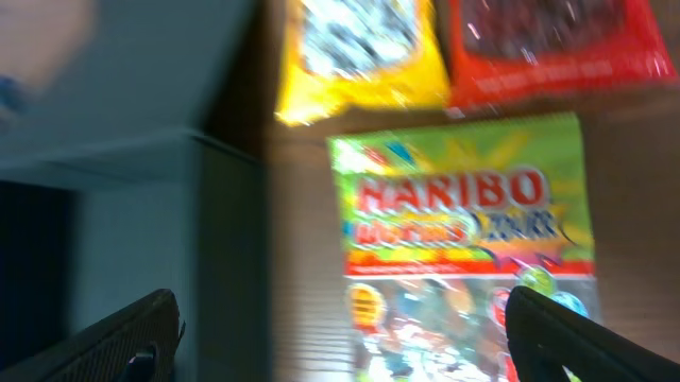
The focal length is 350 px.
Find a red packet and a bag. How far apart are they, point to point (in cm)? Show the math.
Red packet: at (539, 47), depth: about 18.5 cm
Bag: at (465, 222), depth: about 19.7 cm
Difference in the image plane: about 10.2 cm
Depth difference = 19.7 - 18.5 = 1.2 cm
Straight-line distance = sqrt(difference in the image plane^2 + depth difference^2) = sqrt(10.2^2 + 1.2^2) = 10.3 cm
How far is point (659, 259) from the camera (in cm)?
17.8
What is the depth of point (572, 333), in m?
0.068
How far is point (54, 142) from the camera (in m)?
0.220
